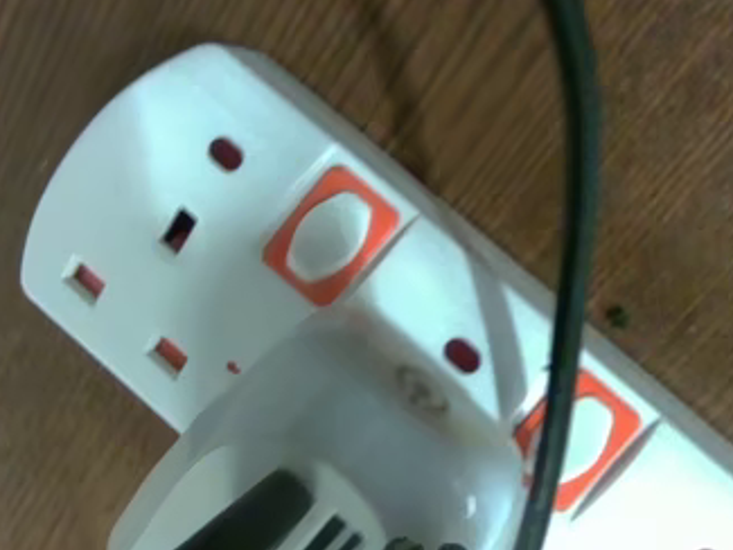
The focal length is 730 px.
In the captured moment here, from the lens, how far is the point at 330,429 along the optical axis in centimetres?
9.9

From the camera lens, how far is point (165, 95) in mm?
138

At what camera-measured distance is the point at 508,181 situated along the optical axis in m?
0.142

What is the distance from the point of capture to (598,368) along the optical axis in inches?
4.81

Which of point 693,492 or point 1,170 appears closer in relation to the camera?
point 693,492

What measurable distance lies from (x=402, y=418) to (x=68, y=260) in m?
0.085

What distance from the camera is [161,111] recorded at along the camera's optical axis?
13.8 cm

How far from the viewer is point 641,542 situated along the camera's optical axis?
0.390 feet

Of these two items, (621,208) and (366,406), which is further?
(621,208)

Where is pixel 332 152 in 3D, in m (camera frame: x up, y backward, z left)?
(0.021, -0.131, 0.006)

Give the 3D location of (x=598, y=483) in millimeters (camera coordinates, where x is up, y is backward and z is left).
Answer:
(-36, -120, -40)

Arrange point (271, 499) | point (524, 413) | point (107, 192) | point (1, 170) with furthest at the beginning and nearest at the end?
point (1, 170)
point (107, 192)
point (524, 413)
point (271, 499)

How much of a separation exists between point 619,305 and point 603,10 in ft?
0.179

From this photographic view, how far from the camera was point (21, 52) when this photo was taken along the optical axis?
0.589 feet

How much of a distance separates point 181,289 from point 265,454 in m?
0.051

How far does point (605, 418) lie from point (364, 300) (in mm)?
46

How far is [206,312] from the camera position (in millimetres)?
141

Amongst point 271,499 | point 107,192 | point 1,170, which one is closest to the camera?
point 271,499

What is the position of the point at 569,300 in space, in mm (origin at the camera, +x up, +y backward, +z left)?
(-5, -126, -36)

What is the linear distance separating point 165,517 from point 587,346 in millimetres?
74

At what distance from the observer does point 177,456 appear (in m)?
0.112

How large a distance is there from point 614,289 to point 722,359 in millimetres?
24

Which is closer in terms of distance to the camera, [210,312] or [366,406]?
[366,406]
